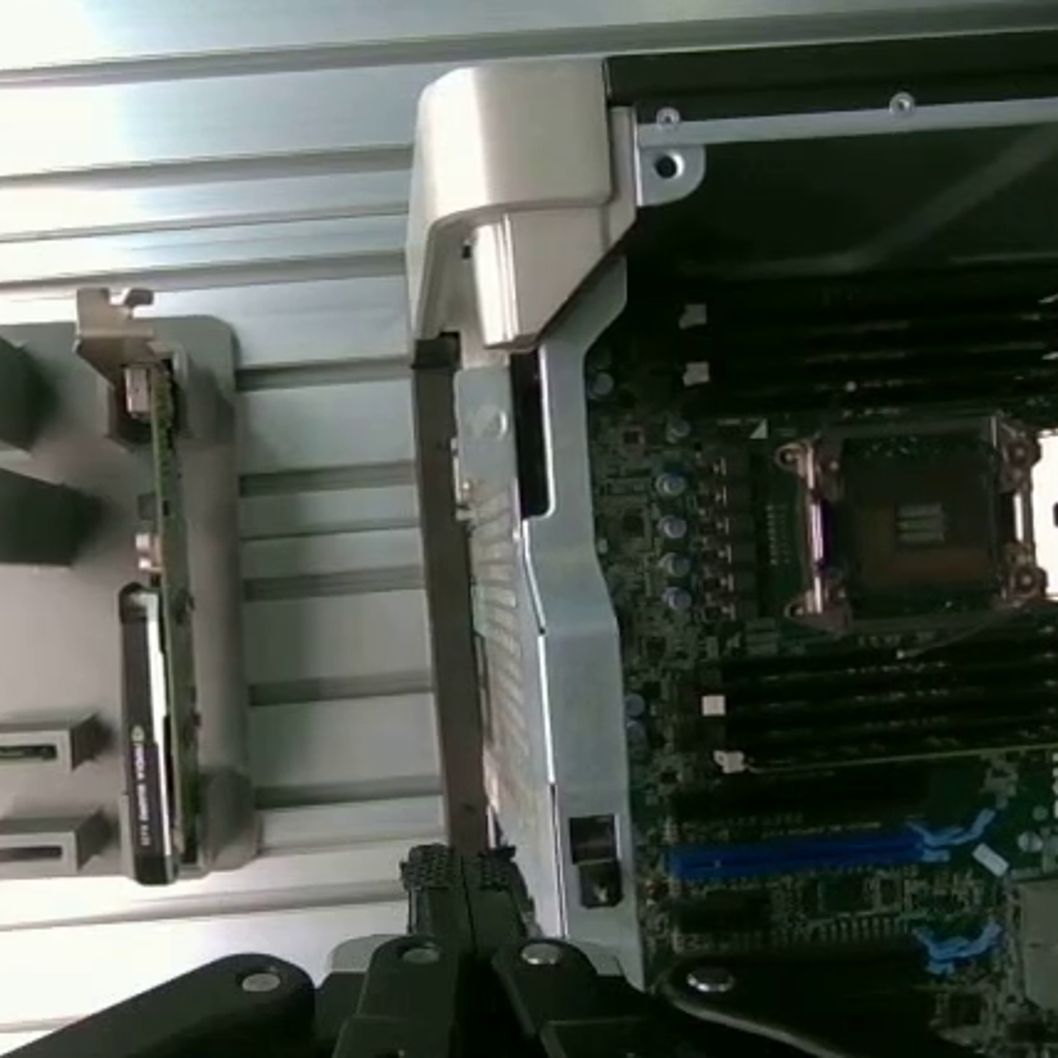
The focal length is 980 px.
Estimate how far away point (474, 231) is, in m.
0.212
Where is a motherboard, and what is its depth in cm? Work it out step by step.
Position in the image: (900, 501)
Edges: (894, 276), (894, 1002)
Size in pixels = 1002 - 276 = 726 px
Actual size ~ 26.5 cm
Depth = focal length * actual size / size in pixels = 980 * 26.5 / 726 = 35.8 cm
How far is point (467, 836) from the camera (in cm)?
35.6
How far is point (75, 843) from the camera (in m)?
0.341
